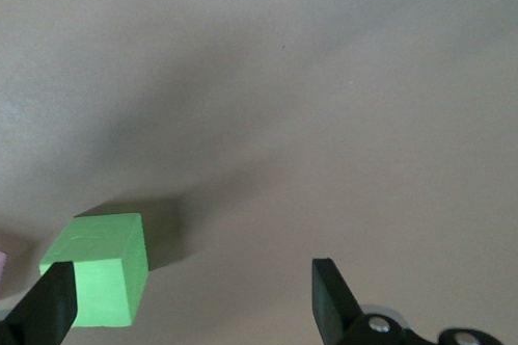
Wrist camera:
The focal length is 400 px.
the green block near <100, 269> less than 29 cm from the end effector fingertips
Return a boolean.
True
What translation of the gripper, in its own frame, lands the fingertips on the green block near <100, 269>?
Left by 7.4 cm, down by 6.0 cm and forward by 11.3 cm
